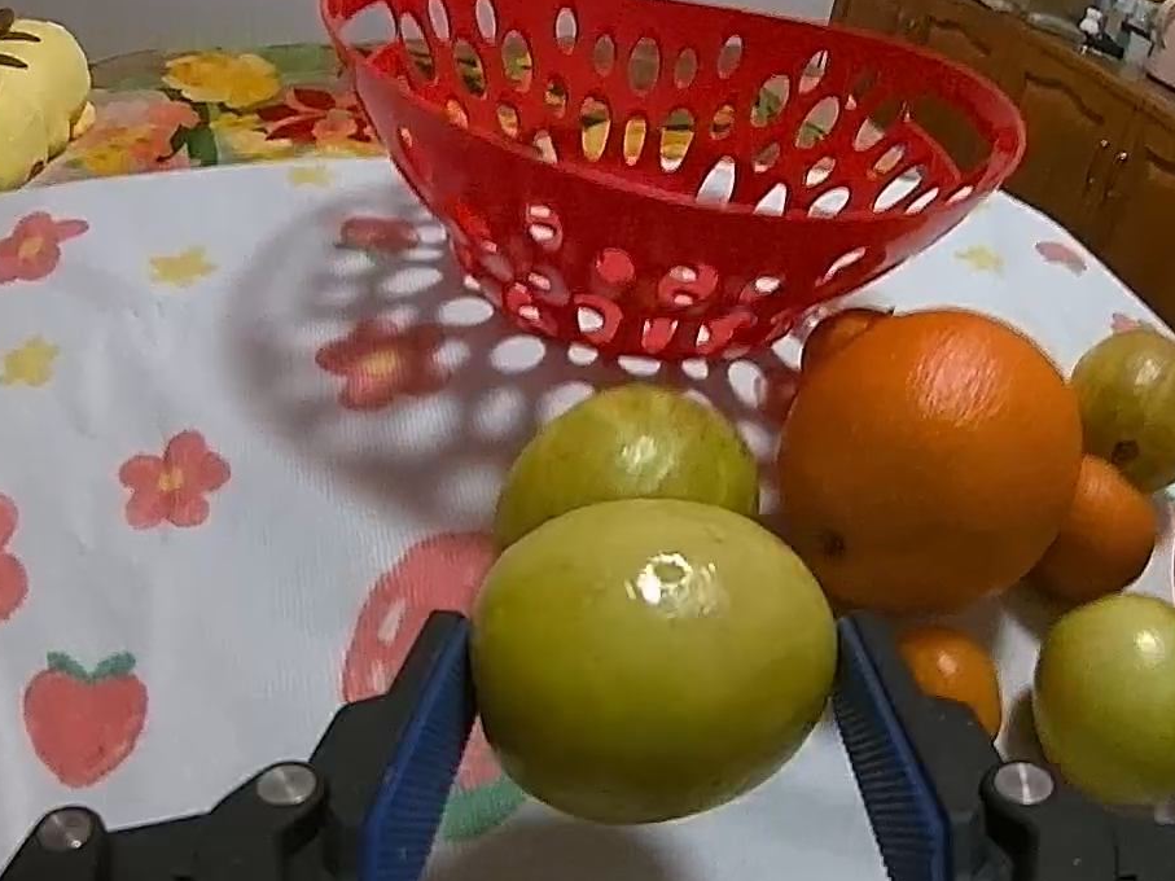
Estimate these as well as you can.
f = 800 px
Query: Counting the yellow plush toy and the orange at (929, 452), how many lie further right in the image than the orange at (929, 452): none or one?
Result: none
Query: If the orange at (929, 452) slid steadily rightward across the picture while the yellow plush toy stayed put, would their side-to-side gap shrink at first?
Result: no
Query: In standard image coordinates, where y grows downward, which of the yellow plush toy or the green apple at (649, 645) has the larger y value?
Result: the green apple
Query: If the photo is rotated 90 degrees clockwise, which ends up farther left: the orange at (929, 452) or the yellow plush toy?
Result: the orange
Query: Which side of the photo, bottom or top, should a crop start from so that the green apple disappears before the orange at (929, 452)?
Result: bottom
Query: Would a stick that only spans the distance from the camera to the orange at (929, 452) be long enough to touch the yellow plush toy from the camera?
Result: no
